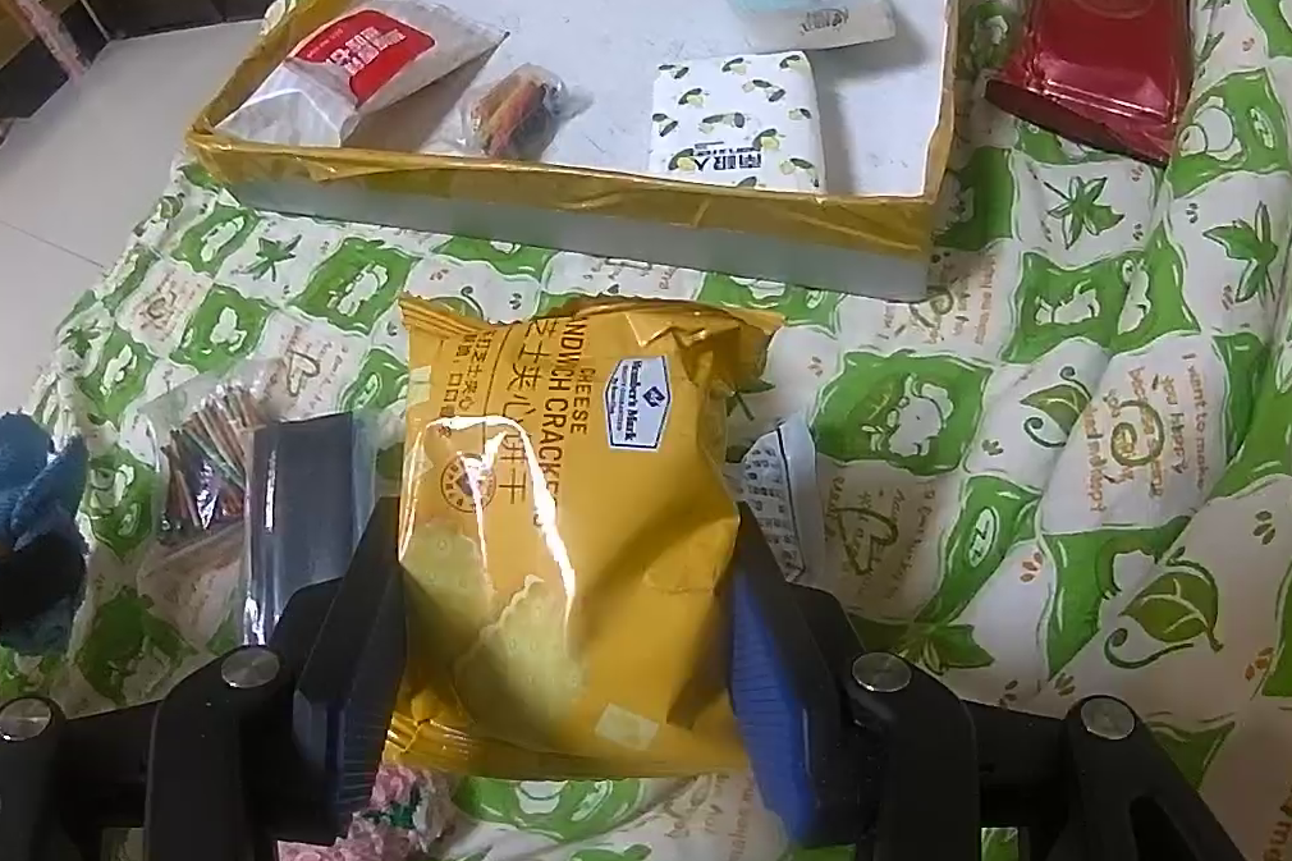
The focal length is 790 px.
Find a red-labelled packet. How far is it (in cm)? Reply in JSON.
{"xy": [365, 55], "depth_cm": 31.2}
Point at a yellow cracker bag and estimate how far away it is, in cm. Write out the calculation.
Pixel: (569, 503)
Opposite edges: (395, 531), (735, 545)
Apparent size = √((735 − 395)² + (545 − 531)²) = 340 px
True size ≈ 4.7 cm
Distance = focal length × true size / apparent size = 790 × 4.7 / 340 = 10.9 cm
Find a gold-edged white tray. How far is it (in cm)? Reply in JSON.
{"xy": [569, 202], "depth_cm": 23.0}
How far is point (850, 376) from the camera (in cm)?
20.3
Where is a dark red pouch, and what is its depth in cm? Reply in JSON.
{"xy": [1095, 21], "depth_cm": 22.3}
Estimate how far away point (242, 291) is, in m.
0.299
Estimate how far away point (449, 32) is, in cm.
34.0
